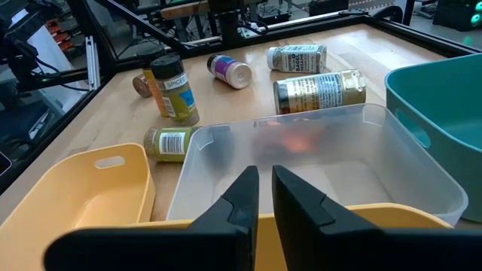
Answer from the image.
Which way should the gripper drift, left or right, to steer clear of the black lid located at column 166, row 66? right
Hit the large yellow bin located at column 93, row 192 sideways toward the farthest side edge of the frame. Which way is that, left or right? right
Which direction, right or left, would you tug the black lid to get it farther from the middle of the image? left
